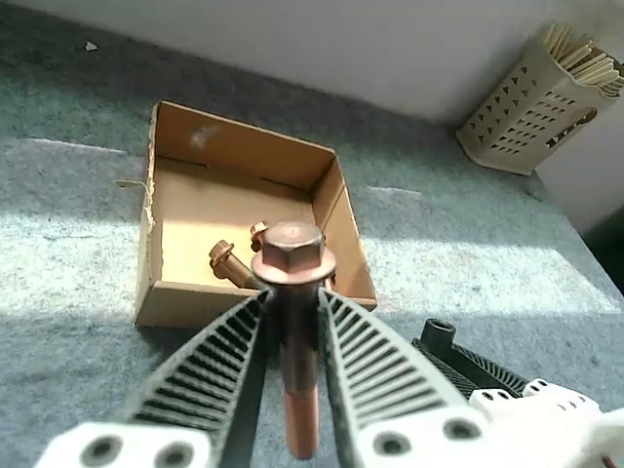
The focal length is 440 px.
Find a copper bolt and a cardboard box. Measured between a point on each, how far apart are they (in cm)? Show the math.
Copper bolt: at (226, 265), depth ~ 31.0 cm
Cardboard box: at (221, 175), depth ~ 37.9 cm
Offset in the image plane ~ 7.5 cm
Depth offset = 37.9 - 31.0 = 6.9 cm
Total distance = sqrt(offset in the image plane**2 + depth offset**2) = sqrt(7.5**2 + 6.9**2) = 10.2 cm
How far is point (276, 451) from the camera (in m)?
0.268
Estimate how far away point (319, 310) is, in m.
0.119
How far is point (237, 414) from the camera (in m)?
0.089
